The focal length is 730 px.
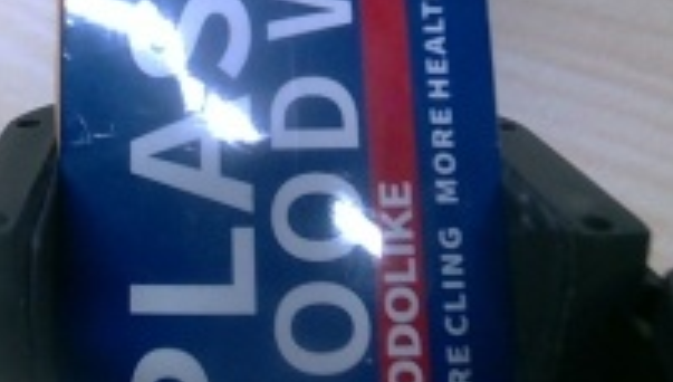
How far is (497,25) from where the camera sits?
0.158 meters

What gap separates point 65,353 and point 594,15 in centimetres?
13.1

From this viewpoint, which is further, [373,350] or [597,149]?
[597,149]

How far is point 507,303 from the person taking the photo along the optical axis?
0.075 metres

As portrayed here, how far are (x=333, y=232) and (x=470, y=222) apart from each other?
13 millimetres

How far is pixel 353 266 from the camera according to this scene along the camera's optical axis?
0.239 feet

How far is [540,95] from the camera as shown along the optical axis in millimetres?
159

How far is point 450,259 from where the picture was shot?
7.4cm

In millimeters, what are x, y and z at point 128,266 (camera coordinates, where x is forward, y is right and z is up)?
(71, -21, -8)

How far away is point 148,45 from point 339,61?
0.79 inches

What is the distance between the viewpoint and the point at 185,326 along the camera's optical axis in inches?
2.78

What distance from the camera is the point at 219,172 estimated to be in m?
0.072

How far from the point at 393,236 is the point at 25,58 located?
11.3cm

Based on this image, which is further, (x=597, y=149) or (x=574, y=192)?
(x=597, y=149)

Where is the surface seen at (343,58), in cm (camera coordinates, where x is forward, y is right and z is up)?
(7.4, 0.1, 1.3)

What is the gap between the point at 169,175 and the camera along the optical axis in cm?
7.2

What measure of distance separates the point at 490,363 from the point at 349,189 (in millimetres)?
21

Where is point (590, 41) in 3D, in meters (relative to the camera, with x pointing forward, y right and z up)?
(0.159, 0.051, 0.031)

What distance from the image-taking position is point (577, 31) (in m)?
0.159

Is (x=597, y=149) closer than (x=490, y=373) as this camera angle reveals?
No

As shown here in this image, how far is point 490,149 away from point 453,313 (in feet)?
0.054
